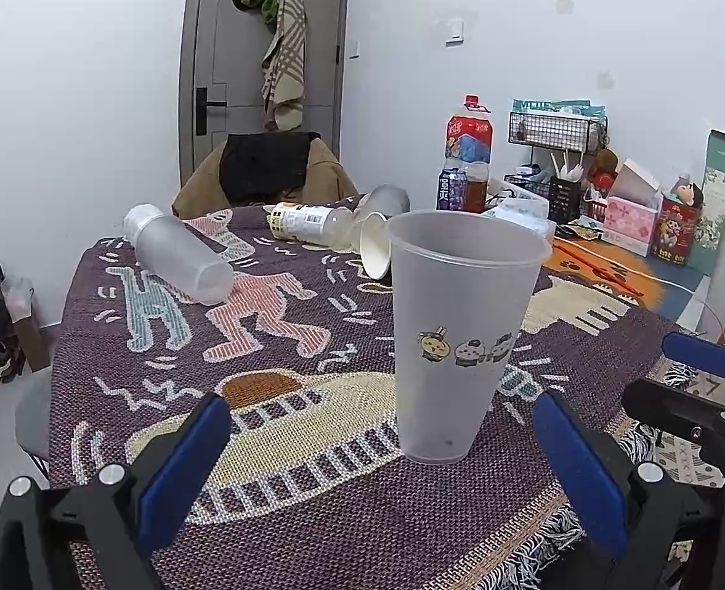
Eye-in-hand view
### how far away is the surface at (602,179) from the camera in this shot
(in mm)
831

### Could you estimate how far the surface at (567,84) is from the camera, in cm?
92.2

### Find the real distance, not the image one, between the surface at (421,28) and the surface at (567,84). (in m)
0.769

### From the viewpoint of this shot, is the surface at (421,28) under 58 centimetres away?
no

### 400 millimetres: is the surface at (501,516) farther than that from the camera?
no

